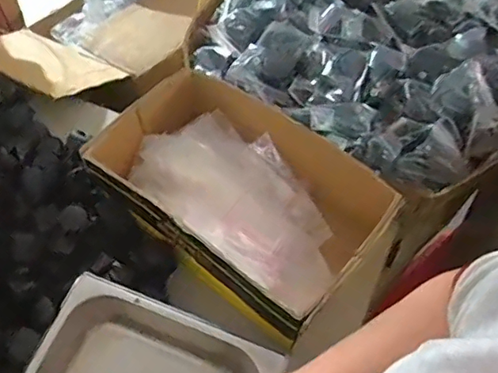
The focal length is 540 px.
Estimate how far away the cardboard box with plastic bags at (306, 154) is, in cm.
71.7
